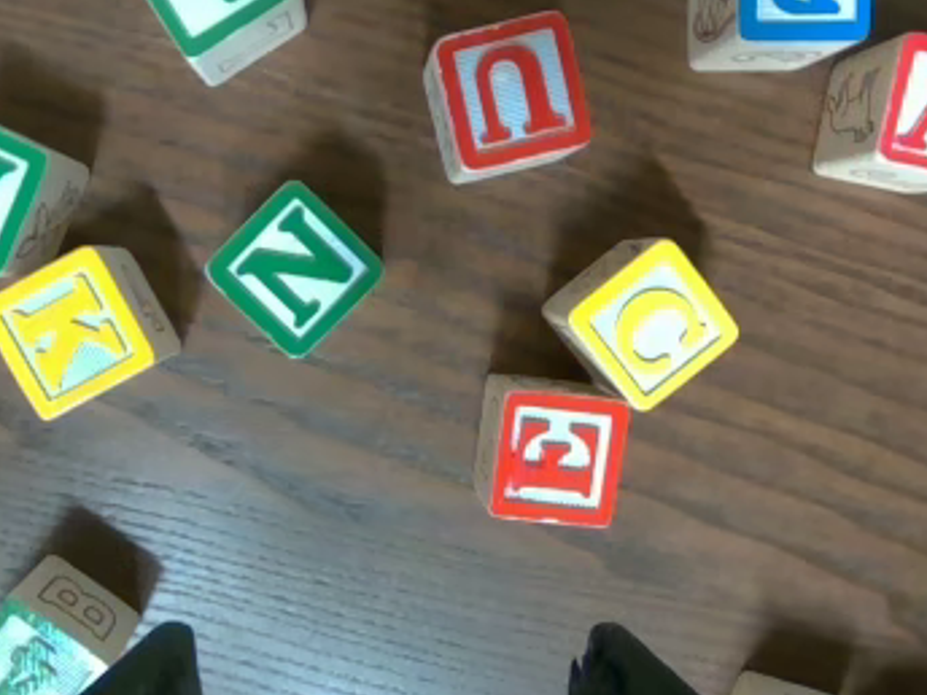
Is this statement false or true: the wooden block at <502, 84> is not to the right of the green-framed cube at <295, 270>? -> False.
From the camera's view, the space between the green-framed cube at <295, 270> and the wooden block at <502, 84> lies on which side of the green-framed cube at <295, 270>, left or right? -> Right.
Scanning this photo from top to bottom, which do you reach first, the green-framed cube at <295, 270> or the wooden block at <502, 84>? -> The wooden block.
